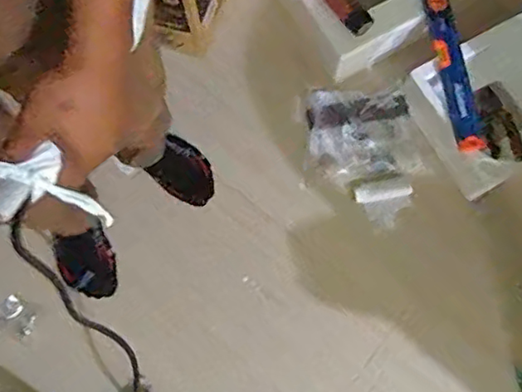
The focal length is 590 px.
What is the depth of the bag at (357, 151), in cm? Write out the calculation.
Opposite edges: (387, 91), (386, 228)
Actual span ≈ 29.2 cm
Span in the image = sqrt((387 - 386)^2 + (228 - 91)^2) = 137 px
Distance = focal length * actual span / span in the image = 590 * 29.2 / 137 = 125.8 cm
